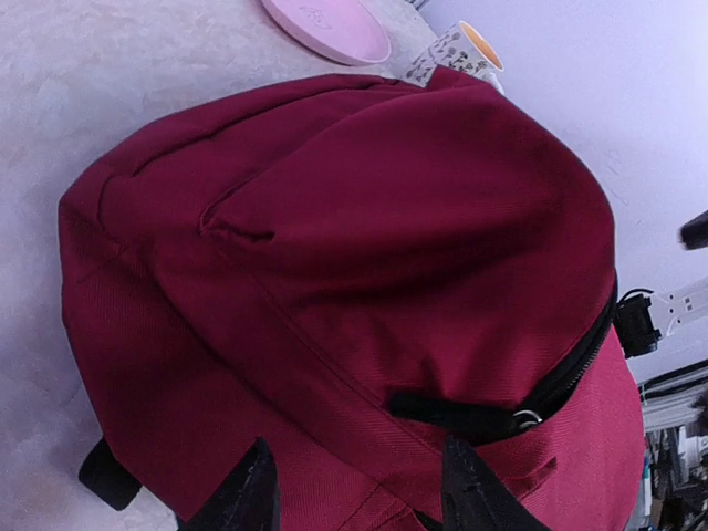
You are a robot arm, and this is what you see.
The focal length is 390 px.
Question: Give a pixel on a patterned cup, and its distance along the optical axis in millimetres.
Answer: x=465, y=50, 413 millimeters

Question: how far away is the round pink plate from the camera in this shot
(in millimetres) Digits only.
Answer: 428

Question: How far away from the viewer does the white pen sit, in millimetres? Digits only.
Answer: not in view

